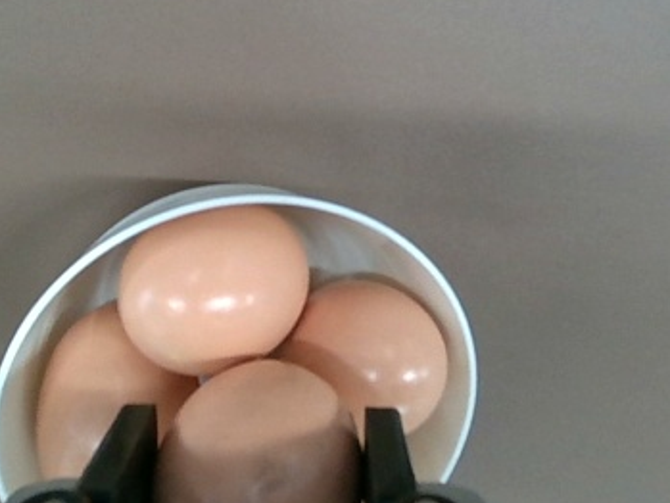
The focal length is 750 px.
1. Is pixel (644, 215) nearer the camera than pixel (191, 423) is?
No
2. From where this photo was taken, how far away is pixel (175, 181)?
Approximately 20.3 centimeters
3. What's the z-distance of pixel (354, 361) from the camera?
Approximately 18.0 centimeters
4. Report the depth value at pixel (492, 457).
Approximately 27.1 centimeters
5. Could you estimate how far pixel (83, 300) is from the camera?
Approximately 18.5 centimeters
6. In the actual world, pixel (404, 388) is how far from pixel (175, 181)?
Approximately 8.2 centimeters
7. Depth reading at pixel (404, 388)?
Approximately 18.1 centimeters
